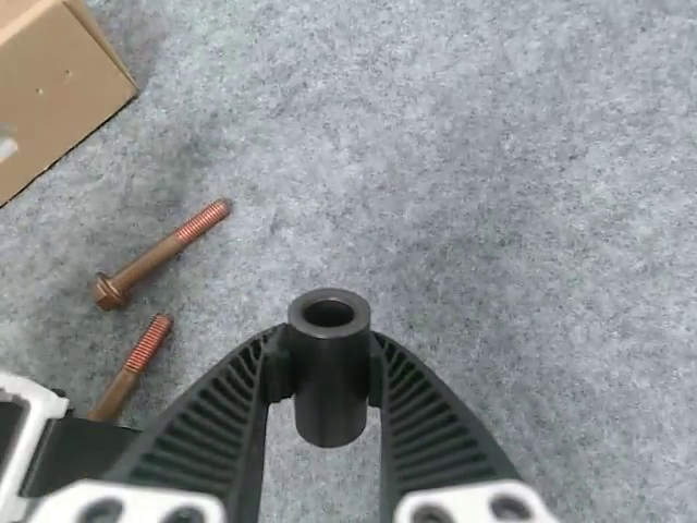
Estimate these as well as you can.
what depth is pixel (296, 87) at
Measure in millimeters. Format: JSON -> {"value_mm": 271}
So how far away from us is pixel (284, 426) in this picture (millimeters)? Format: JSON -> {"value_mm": 212}
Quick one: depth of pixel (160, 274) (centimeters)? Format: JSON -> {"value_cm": 24.4}
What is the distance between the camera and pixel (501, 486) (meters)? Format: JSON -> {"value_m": 0.076}
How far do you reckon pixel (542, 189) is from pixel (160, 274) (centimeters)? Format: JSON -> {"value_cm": 19.0}
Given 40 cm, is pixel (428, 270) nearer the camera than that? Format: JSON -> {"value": true}
